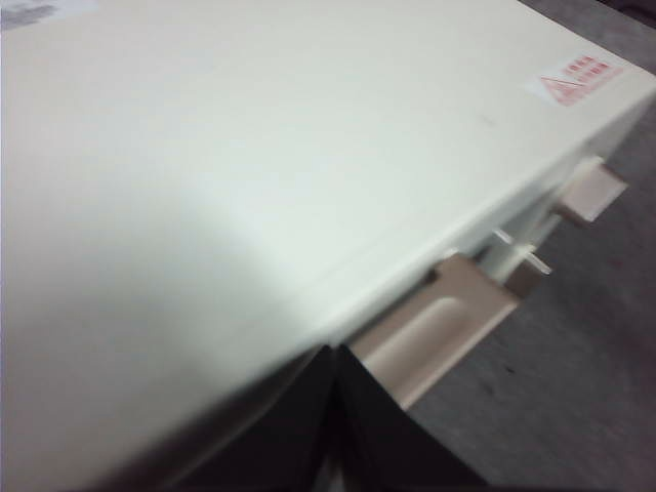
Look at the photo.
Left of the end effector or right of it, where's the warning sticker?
Right

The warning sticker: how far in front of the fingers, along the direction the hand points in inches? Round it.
About 4 in

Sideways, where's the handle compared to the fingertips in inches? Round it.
1 in right

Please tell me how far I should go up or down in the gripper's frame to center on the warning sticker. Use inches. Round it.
3 in up

